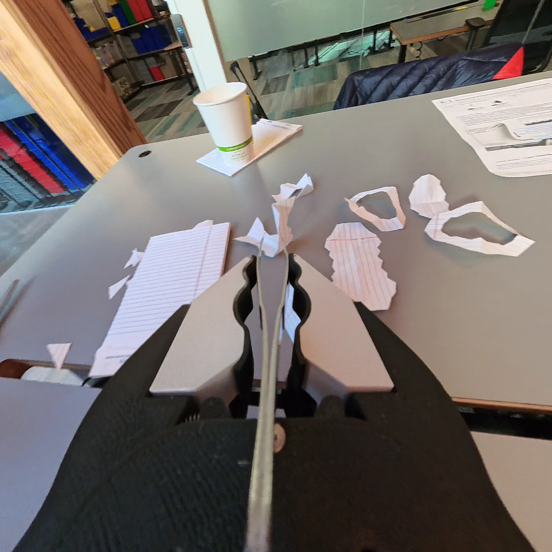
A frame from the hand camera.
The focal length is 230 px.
1. Check whether the spot at [287, 329] lies at a greater depth than the spot at [303, 37]. (yes/no)
no
2. Check whether the spot at [14, 246] lies at a greater depth than the spot at [352, 20]. (yes/no)
yes
3. Check whether the spot at [526, 120] lies at a greater depth than the spot at [527, 8]. (yes/no)
no
4. The spot at [33, 486] — depth?
approx. 0.19 metres
